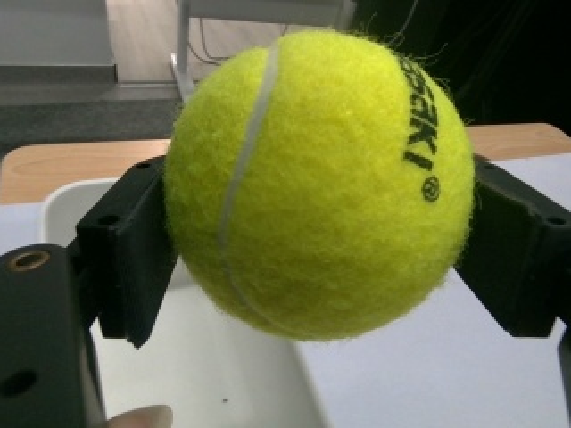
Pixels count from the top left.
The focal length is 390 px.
<question>How far does the point at [523, 284] lie from the point of view of this shot, in meters?</question>
<answer>approximately 0.080 m</answer>
<question>Do you have the bin in sight?</question>
<answer>yes</answer>
<question>What's the camera depth reading for the point at [124, 252], in meters?</question>
<answer>approximately 0.075 m</answer>
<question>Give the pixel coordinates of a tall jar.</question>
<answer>not in frame</answer>
